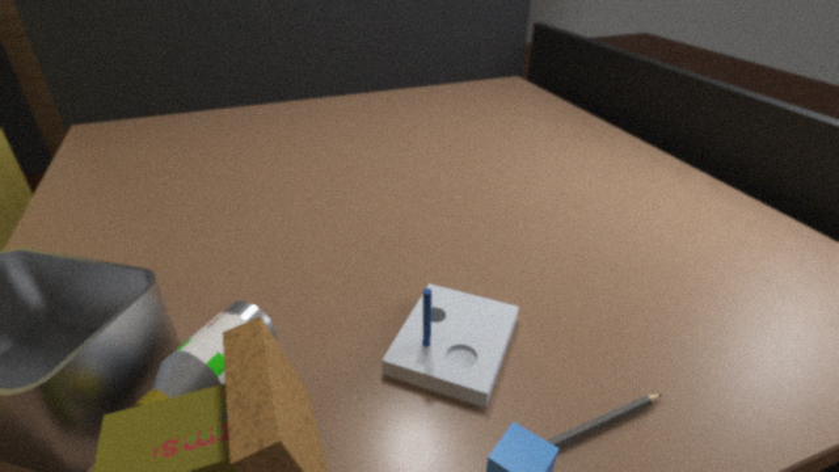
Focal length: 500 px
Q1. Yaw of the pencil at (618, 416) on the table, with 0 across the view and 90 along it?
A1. 25°

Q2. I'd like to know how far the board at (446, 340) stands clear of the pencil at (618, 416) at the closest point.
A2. 44 millimetres

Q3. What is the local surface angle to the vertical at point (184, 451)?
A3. 90°

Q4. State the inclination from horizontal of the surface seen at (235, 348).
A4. 14°

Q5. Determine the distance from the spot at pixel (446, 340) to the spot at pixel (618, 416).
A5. 139 millimetres

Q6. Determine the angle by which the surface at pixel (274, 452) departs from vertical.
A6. 0°

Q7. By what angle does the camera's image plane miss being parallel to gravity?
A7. 33°

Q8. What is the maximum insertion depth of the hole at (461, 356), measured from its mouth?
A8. 4 millimetres

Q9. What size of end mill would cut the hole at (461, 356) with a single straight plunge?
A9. 26 millimetres

